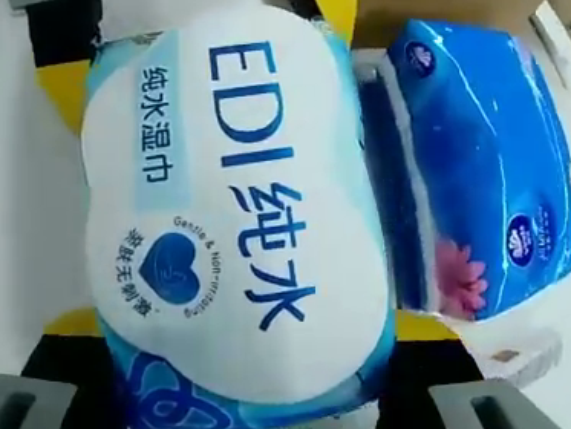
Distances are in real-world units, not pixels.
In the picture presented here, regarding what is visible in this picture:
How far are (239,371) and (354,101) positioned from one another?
0.248 feet

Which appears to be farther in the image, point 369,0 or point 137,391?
point 369,0

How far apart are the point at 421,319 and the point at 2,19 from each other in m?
0.328

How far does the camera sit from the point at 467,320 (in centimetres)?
11.3

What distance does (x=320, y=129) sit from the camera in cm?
7.9

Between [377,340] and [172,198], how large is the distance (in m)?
0.062

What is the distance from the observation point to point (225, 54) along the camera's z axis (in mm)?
80

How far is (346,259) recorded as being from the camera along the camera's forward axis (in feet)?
0.246

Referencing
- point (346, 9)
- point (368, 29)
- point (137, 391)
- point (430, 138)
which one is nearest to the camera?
point (137, 391)

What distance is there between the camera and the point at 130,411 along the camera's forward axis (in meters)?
0.068

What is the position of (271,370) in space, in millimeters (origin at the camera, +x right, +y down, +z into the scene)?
(-2, 36, 69)

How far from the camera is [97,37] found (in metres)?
0.080

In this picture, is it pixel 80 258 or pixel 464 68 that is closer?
pixel 464 68

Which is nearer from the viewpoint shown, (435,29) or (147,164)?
(147,164)

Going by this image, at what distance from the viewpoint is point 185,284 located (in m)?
0.070

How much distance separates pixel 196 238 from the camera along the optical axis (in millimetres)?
70

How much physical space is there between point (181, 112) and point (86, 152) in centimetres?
2.8

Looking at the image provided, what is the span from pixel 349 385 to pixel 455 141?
0.099m

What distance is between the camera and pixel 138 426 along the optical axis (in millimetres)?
69

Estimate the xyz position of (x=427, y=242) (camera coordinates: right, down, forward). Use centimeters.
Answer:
(6.5, 1.4, 13.8)

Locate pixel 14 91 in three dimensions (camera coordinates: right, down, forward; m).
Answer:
(-0.171, -0.073, 0.140)

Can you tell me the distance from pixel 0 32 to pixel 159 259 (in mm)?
244

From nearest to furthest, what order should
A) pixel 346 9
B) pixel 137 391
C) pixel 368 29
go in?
pixel 137 391, pixel 346 9, pixel 368 29
